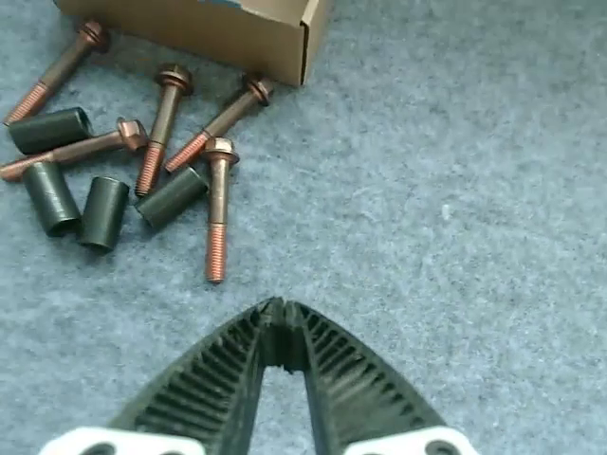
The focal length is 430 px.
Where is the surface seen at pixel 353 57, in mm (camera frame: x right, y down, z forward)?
(24, -104, 260)

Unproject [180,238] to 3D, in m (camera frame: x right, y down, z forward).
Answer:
(-0.069, 0.005, 0.222)

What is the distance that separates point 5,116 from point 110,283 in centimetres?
11.2

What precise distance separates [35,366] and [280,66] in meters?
0.194

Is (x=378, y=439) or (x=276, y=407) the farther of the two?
(x=276, y=407)

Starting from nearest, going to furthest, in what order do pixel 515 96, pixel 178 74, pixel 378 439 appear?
pixel 378 439 → pixel 178 74 → pixel 515 96

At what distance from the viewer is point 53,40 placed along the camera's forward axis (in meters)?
0.247

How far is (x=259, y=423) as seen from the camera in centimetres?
20.3

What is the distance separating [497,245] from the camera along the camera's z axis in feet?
0.766

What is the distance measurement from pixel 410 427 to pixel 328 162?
0.177m

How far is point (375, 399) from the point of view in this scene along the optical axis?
0.286ft

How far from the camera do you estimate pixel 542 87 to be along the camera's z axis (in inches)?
10.37

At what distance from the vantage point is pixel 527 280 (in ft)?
0.754

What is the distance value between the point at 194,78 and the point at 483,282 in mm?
197

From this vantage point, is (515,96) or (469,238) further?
(515,96)

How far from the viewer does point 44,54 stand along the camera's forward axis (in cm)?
24.4

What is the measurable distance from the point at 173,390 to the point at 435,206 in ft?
0.602

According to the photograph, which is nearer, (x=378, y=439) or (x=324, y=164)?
(x=378, y=439)

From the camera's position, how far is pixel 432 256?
23.0 cm

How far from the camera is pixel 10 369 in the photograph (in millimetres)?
200

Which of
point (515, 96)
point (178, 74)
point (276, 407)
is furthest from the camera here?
point (515, 96)

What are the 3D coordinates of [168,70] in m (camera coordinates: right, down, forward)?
(-0.079, -0.085, 0.231)

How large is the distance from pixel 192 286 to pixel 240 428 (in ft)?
0.455
